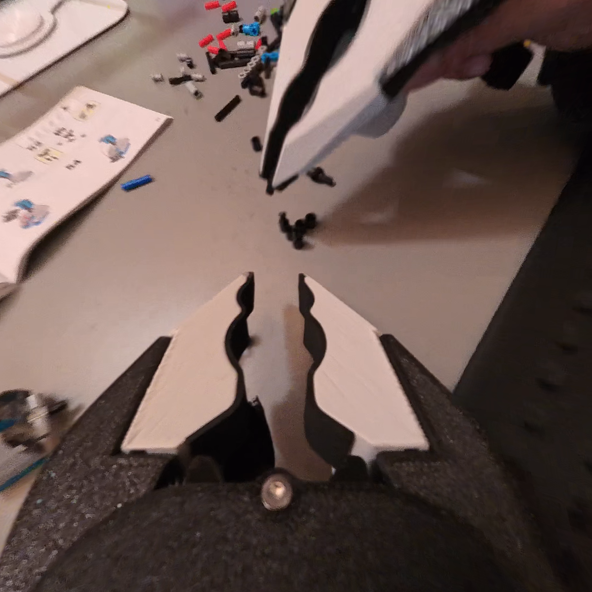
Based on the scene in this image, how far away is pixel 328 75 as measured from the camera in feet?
0.410

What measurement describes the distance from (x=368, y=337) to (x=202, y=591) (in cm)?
7.2

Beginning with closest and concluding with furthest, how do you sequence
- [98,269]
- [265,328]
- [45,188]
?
[265,328] < [98,269] < [45,188]

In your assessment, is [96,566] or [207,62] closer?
[96,566]

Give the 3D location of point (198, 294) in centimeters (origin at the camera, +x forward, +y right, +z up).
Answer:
(18.6, -6.5, 0.1)

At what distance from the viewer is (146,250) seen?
0.667 feet

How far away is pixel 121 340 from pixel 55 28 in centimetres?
40.7

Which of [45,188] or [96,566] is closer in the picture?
[96,566]

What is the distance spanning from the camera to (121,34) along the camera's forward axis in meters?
0.320

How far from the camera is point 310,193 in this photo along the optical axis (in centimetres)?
21.1

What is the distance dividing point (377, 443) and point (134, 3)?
51.4 centimetres

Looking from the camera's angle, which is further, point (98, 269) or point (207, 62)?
point (207, 62)

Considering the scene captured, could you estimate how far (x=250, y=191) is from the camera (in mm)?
217

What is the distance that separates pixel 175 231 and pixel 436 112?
217 mm

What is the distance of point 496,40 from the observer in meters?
0.130

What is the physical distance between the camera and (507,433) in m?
0.128

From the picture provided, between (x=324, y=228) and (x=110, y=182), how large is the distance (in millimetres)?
178

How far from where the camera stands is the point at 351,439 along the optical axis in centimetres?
6.6

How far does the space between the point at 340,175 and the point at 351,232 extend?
5.0 centimetres

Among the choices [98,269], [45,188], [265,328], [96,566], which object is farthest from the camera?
[45,188]

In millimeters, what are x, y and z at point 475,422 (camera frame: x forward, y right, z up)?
(133, 79, -57)

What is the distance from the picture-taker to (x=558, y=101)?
204 millimetres

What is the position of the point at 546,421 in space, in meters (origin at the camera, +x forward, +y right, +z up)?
(0.128, 0.106, -0.054)
